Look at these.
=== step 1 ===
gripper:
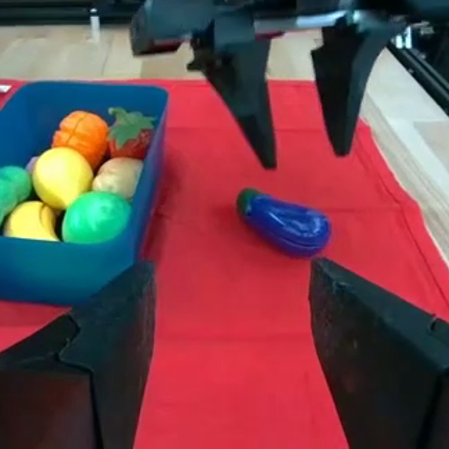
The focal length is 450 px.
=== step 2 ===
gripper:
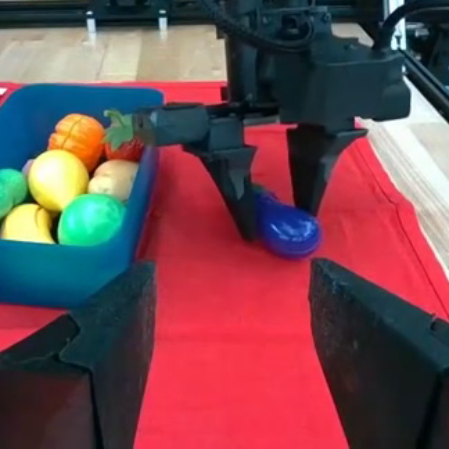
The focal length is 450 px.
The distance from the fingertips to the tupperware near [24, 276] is 17.9 centimeters.
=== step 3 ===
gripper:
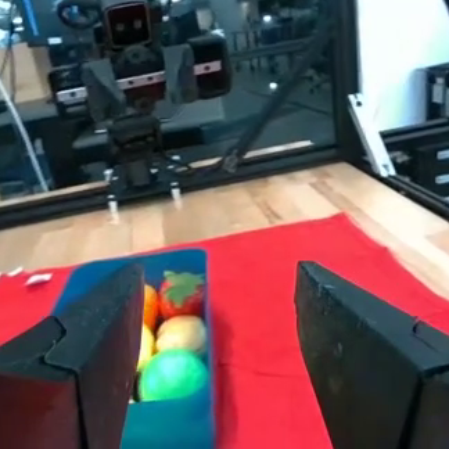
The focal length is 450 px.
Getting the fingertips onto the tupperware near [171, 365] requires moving 1.8 centimeters left, 14.5 centimeters down and 14.6 centimeters forward.
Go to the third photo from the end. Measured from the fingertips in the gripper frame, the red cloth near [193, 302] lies 0.4 centimeters left, 9.5 centimeters down and 14.2 centimeters forward.
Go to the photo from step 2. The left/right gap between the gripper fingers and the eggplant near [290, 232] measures 6.1 centimeters right.
